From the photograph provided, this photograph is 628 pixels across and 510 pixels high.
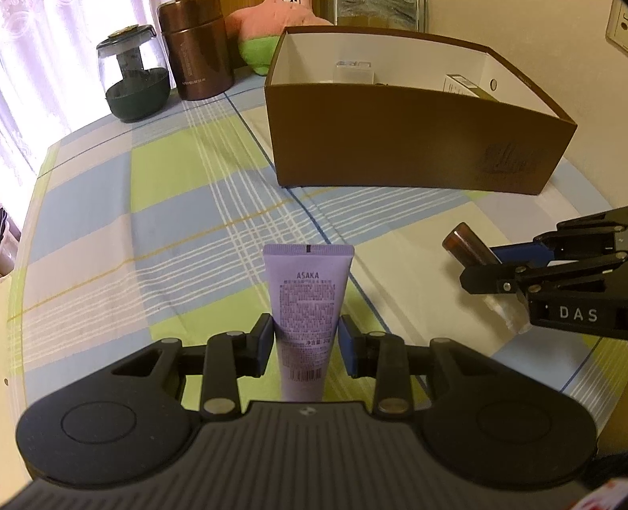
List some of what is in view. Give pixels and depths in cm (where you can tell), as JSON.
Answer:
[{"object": "brown canister", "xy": [197, 46], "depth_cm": 36.8}, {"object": "open brown cardboard box", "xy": [419, 147], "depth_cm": 26.0}, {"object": "lilac cream tube", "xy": [307, 298], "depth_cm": 14.2}, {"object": "pink plush toy", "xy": [275, 30]}, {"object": "amber bottle", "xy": [467, 246], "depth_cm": 18.1}]

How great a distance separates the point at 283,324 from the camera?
0.480 ft

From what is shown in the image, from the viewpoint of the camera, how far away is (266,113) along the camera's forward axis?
402mm

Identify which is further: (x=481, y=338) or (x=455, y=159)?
(x=455, y=159)

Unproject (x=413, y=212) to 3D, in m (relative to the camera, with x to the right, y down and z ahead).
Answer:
(0.101, -0.043, 0.289)

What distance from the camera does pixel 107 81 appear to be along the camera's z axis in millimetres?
340

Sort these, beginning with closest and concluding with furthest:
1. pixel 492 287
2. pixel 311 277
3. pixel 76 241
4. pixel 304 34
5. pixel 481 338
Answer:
pixel 311 277 < pixel 492 287 < pixel 481 338 < pixel 76 241 < pixel 304 34

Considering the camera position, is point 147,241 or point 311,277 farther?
point 147,241

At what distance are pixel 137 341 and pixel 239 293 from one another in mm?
99

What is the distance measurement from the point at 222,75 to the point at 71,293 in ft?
1.368

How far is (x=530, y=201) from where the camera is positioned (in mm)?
300

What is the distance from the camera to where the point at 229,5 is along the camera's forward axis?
400mm

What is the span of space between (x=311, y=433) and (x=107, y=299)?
26.2cm

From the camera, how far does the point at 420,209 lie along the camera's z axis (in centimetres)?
29.1

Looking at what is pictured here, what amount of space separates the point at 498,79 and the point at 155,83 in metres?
0.558

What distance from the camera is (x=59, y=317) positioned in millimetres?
214

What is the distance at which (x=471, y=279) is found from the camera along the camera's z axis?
175 millimetres

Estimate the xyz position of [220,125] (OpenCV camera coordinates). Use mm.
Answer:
(-135, -188, 389)
